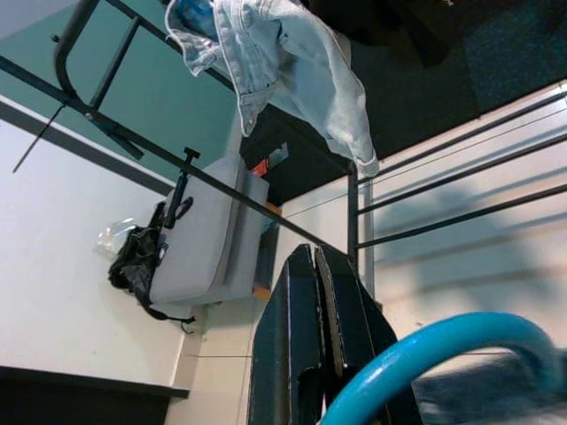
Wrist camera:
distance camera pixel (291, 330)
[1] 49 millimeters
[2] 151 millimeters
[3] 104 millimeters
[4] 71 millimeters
[4]
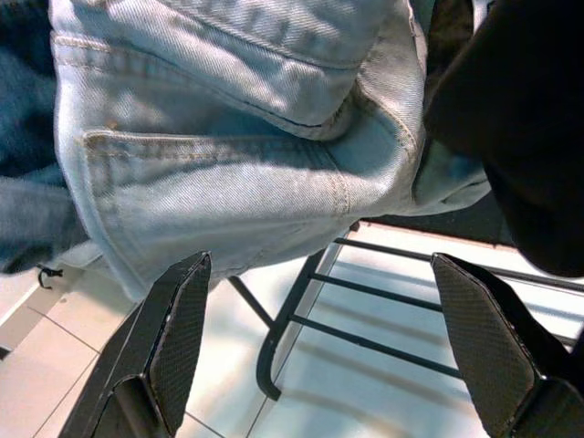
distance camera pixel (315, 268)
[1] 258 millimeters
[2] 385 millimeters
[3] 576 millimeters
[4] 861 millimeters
[4]
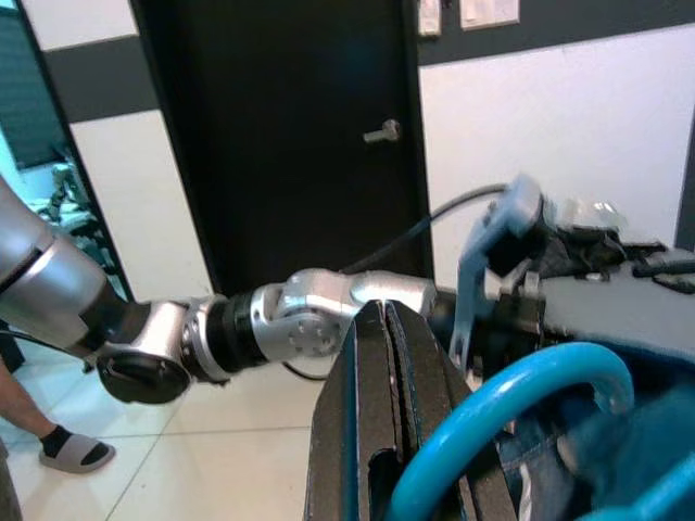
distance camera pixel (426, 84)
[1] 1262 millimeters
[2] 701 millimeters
[1]
